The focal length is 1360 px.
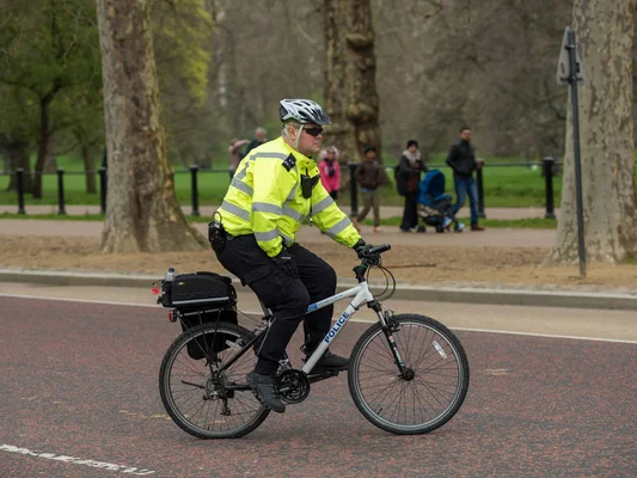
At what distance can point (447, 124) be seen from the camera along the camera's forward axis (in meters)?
53.7

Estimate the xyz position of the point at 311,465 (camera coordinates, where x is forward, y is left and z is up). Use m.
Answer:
(6.66, 0.04, -1.11)

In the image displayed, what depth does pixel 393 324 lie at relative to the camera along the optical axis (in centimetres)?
712

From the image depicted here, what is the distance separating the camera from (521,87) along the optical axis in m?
46.0

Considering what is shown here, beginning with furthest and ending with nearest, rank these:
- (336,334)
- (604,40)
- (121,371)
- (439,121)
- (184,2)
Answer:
(439,121) → (184,2) → (604,40) → (121,371) → (336,334)

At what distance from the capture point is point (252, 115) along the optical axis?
7956 centimetres

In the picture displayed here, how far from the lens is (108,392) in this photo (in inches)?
348

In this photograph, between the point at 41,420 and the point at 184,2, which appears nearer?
the point at 41,420

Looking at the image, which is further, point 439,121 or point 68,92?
point 439,121

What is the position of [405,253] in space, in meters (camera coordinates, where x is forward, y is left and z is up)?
(18.31, -1.17, -0.20)

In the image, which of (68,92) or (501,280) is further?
(68,92)

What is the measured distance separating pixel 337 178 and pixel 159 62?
73.9 ft

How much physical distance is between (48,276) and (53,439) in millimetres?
9647

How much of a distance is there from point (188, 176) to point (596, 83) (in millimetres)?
58383

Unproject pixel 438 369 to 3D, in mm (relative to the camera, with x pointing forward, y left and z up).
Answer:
(7168, -628, -687)

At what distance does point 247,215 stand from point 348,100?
89.1 ft

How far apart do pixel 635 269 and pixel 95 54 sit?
94.2 feet

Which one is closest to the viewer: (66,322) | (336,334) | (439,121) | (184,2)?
(336,334)

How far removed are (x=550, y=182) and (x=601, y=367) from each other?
15032mm

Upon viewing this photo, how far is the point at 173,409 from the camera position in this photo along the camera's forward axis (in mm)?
7352

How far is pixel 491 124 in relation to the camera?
5250 cm

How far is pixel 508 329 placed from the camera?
38.0 feet

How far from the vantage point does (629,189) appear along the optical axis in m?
15.6
